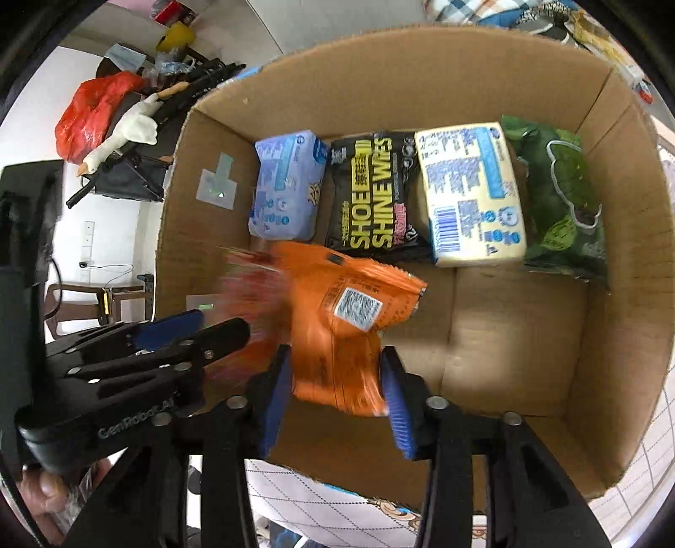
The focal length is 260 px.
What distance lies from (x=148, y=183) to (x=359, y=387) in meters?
1.660

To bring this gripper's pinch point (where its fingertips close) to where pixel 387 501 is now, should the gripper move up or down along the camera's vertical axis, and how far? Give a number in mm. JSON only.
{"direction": "down", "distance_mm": 67}

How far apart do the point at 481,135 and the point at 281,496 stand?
1.486 feet

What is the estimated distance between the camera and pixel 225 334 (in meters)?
0.130

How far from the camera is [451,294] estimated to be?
0.181 m

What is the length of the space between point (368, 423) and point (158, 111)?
1690 millimetres

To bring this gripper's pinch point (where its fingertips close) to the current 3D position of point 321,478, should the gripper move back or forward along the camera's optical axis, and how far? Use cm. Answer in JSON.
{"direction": "back", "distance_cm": 2.2}

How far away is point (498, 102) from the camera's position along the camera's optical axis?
0.405 ft

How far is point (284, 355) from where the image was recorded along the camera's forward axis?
10.6 cm

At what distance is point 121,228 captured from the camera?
4.815 feet

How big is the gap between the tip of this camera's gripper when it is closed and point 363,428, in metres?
0.070

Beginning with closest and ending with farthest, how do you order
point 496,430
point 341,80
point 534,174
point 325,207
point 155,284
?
1. point 496,430
2. point 534,174
3. point 341,80
4. point 155,284
5. point 325,207

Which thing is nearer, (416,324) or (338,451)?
(338,451)

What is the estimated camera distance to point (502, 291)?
6.47 inches

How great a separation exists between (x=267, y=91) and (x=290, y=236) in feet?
0.391

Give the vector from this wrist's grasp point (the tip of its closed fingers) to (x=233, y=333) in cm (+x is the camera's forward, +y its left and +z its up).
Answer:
(0.7, 5.7, 1.0)

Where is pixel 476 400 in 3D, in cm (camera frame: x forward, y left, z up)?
(17.1, -11.4, -9.1)

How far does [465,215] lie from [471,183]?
20 mm

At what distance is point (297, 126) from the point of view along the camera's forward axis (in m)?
0.202

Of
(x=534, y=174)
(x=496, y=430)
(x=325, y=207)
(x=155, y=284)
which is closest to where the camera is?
(x=496, y=430)

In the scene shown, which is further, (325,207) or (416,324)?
(325,207)

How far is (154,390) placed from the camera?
0.066 metres

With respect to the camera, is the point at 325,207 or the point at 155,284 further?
the point at 325,207

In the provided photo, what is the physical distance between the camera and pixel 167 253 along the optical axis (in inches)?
6.91

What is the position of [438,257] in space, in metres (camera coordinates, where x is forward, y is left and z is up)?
(0.146, -0.062, 0.017)

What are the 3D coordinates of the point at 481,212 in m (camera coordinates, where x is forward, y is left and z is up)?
(0.128, -0.085, 0.043)

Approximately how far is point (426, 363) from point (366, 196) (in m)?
0.136
